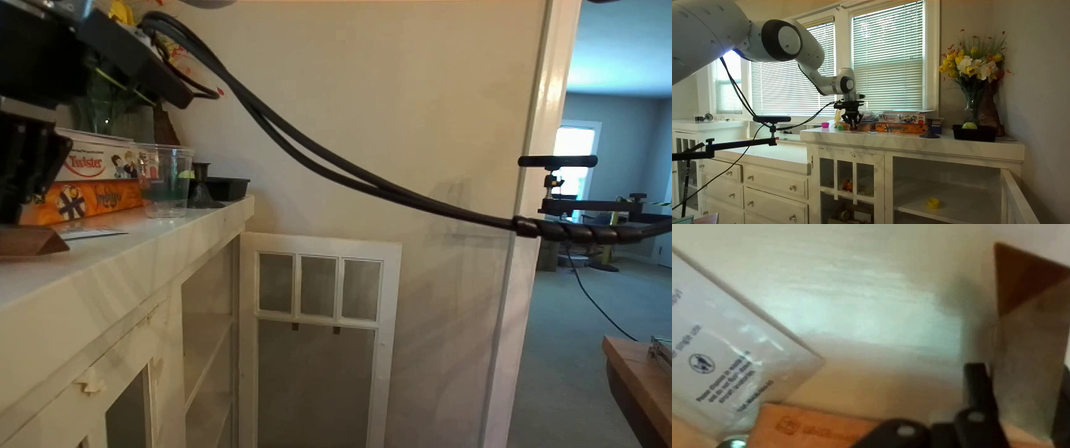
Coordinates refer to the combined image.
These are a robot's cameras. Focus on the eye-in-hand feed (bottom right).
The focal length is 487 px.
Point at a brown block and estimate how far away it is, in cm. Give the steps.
Position in the image: (1033, 336)
Endpoints: (993, 336), (1066, 349)
Apparent span = √((1066 − 993)² + (349 − 336)²) = 74 px
True span ≈ 2.2 cm
Depth = focal length × true span ÷ apparent span = 487 × 2.2 ÷ 74 = 14.5 cm
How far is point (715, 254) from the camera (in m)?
0.153
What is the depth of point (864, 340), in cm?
17.2
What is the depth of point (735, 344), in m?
0.170
